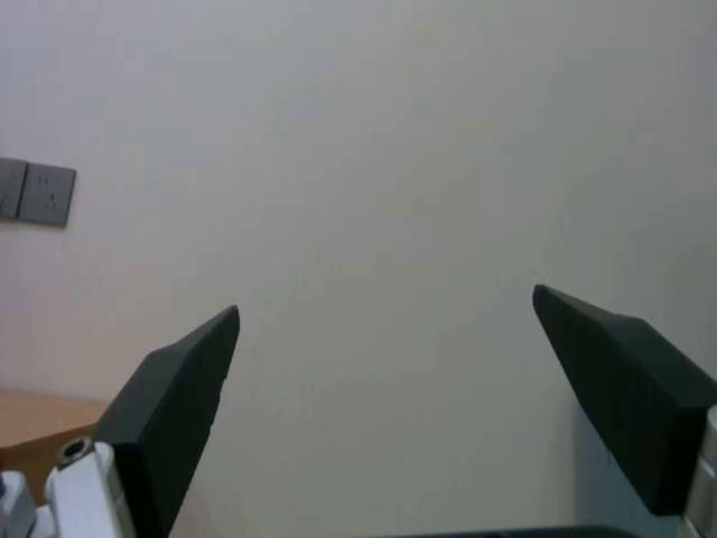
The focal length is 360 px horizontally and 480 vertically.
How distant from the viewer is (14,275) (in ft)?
2.311

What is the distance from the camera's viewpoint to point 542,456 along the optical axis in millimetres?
739

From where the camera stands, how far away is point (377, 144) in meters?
0.785

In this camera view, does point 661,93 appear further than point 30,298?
Yes

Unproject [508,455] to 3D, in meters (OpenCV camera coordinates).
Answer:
(0.304, 0.282, 0.734)

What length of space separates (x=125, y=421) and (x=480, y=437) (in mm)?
751

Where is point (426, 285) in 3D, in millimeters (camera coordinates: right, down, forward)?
(139, 23, 760)

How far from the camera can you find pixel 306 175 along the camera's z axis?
766 mm

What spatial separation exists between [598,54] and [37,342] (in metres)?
1.299

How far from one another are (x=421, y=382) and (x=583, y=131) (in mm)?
575

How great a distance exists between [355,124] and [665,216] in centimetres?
72.3

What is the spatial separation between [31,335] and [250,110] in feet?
1.771

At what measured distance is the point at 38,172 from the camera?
2.388 feet

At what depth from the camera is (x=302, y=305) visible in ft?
2.414

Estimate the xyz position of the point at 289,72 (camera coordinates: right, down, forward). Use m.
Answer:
(-0.154, -0.324, 0.786)

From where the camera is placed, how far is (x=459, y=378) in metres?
0.744

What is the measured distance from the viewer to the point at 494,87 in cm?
82.2

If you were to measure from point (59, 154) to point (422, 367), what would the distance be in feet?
2.677

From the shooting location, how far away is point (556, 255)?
790 mm
